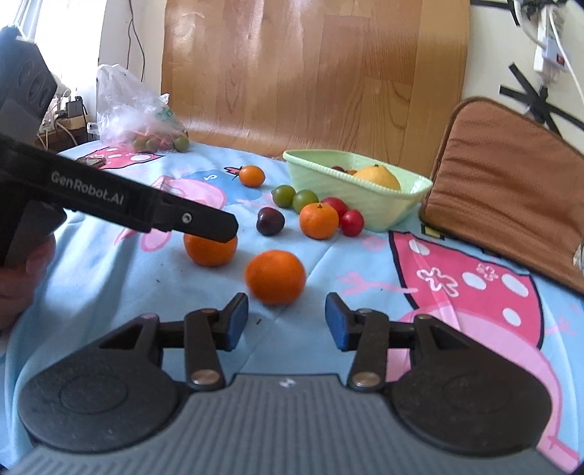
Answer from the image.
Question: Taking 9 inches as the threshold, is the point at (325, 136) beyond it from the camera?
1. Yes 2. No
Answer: 1. Yes

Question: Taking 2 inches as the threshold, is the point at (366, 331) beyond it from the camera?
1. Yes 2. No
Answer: 1. Yes

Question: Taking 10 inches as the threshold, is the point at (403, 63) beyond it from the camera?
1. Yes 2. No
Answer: 1. Yes

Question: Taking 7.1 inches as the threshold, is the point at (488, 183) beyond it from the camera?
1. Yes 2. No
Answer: 1. Yes

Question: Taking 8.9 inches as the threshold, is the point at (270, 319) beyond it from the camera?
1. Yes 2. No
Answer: 2. No

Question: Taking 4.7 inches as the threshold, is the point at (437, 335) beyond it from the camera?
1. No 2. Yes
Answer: 1. No

